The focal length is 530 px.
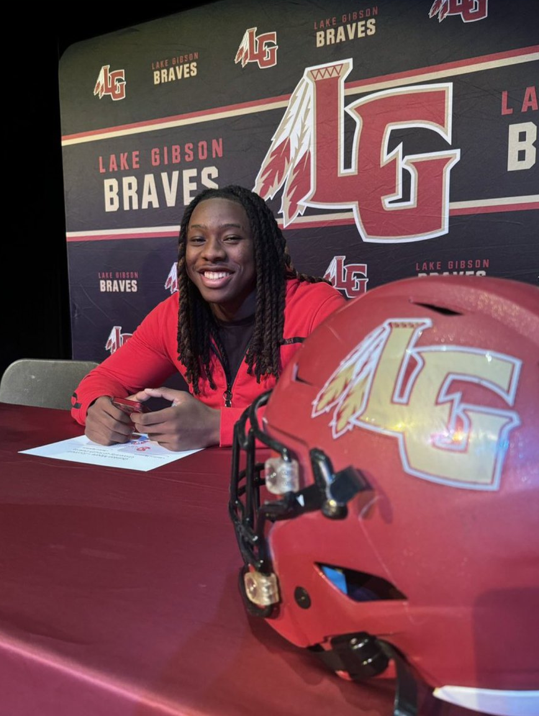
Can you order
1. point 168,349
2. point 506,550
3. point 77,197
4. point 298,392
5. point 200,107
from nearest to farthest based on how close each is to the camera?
point 506,550 < point 298,392 < point 168,349 < point 200,107 < point 77,197

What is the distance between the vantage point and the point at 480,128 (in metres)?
1.71

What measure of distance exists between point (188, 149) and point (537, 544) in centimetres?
224

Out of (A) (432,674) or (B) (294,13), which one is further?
(B) (294,13)

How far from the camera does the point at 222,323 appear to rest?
138 cm

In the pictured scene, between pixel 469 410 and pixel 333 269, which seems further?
pixel 333 269

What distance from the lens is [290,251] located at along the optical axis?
2.09 metres

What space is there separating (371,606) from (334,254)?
69.3 inches

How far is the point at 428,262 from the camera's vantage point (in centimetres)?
186

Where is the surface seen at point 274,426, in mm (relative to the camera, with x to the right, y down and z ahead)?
(4, 56, 434)

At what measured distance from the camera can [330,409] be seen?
40cm

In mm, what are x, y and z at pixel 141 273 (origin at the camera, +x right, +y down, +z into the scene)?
(-591, -389, 2460)

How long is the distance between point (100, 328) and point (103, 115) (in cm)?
100

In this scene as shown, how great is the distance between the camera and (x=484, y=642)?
1.14 feet

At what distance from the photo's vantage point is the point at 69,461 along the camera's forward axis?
36.3 inches

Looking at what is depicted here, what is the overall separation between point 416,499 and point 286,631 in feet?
0.55

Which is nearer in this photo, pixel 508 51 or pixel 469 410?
pixel 469 410

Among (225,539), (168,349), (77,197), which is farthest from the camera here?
(77,197)

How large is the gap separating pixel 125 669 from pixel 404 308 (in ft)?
1.14

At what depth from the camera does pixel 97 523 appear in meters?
0.67

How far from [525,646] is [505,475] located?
115 mm

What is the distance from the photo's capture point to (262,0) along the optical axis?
202cm

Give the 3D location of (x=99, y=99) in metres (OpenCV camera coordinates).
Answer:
(-0.79, -1.20, 2.49)
